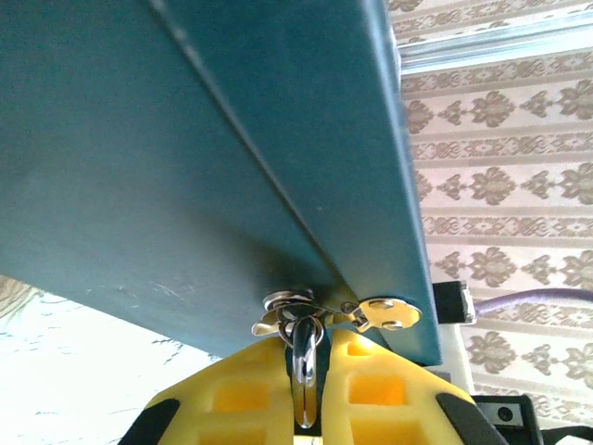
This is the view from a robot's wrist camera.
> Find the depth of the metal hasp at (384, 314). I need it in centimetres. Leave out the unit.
8.5
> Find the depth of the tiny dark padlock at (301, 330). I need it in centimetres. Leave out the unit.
7.6
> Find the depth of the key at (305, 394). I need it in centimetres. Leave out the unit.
7.0
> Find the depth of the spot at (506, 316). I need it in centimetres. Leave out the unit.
59.4
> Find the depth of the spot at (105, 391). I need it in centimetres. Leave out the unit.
12.1
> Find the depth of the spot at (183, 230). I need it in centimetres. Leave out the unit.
6.1
